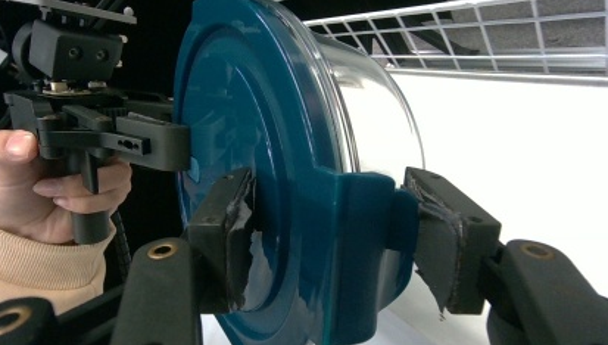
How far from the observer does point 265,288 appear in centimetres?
10.1

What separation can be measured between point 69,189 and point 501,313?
0.768ft

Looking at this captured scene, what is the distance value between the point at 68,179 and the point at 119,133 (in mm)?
69

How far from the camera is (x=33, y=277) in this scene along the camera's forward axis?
0.24 m

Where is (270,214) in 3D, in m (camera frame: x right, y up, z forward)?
(-0.010, -0.012, 0.091)

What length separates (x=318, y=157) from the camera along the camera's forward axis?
0.07m

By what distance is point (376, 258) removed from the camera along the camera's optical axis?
0.08 m

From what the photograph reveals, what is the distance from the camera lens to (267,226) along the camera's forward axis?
0.308ft

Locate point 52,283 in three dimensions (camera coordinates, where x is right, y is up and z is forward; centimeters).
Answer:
(-20.3, -9.0, 25.4)

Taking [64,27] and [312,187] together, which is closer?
[312,187]

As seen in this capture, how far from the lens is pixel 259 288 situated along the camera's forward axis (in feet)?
0.35

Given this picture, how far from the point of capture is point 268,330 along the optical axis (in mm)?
112

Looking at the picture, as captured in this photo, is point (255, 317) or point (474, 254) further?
point (255, 317)

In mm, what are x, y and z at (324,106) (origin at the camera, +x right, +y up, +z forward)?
(5, 16, 79)

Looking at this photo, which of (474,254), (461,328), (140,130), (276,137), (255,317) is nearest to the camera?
(474,254)

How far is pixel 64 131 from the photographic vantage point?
0.16 metres

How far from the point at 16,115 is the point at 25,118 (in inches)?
0.60

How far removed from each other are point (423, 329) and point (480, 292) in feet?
1.01

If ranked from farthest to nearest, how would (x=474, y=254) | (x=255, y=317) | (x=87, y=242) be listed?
(x=87, y=242)
(x=255, y=317)
(x=474, y=254)

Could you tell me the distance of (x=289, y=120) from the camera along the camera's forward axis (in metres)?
0.08

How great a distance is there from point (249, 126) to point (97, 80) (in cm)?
18.6

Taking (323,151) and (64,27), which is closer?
(323,151)
